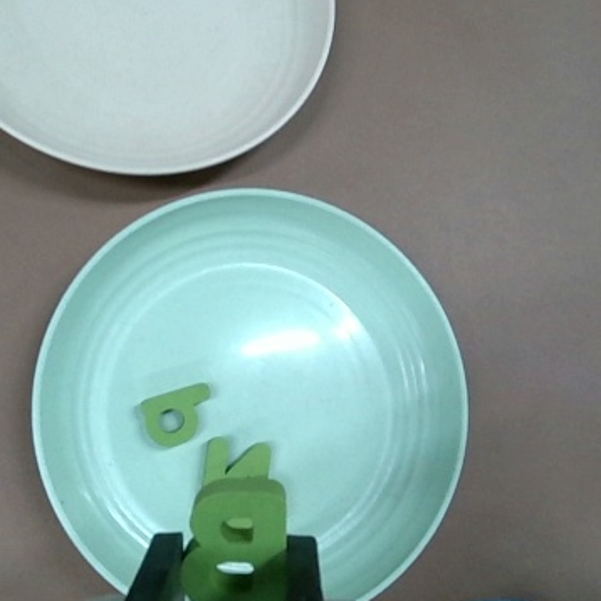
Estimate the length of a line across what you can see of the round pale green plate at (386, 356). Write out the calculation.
Real span ≈ 19.7 cm
Opposite edges: (34, 382), (467, 403)
Span in the image = √((467 - 34)² + (403 - 382)²) = 434 px
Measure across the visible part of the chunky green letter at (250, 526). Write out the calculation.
Real span ≈ 2.2 cm
Opposite edges: (190, 526), (286, 526)
Span in the image = 286 - 190 = 96 px
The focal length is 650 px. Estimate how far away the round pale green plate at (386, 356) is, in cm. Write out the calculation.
Depth = focal length × real span / span in the image = 650 × 19.7 / 434 = 29.5 cm
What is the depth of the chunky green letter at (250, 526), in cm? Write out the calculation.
Depth = focal length × real span / span in the image = 650 × 2.2 / 96 = 14.9 cm
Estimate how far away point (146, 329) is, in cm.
30.3
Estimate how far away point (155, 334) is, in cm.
30.4
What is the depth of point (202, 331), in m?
0.310
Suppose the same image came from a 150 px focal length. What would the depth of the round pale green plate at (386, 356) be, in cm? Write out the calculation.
Depth = focal length × real span / span in the image = 150 × 19.7 / 434 = 6.8 cm
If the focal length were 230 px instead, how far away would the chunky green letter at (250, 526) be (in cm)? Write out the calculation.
Depth = focal length × real span / span in the image = 230 × 2.2 / 96 = 5.3 cm
